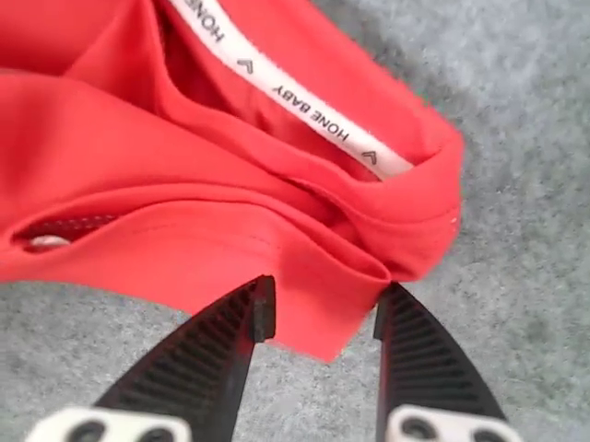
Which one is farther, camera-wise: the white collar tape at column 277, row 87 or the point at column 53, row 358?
the point at column 53, row 358
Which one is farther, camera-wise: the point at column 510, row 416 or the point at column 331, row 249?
the point at column 510, row 416
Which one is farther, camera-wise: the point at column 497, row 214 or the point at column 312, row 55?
the point at column 497, row 214
